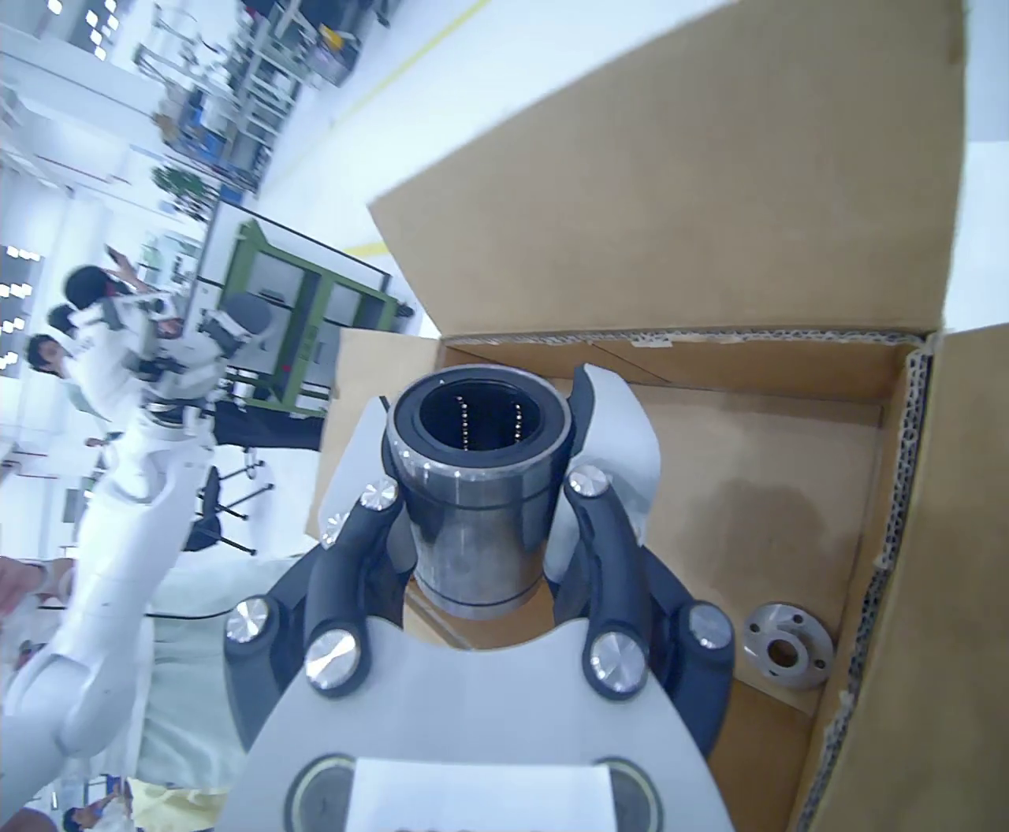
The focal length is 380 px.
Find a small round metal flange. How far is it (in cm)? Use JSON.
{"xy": [786, 647], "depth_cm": 24.5}
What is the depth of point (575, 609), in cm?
7.9
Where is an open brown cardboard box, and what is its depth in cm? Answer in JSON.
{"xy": [710, 235], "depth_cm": 14.5}
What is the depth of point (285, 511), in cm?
253.4
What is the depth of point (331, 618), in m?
0.064
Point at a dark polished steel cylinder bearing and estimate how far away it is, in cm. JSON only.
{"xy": [473, 505], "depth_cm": 9.2}
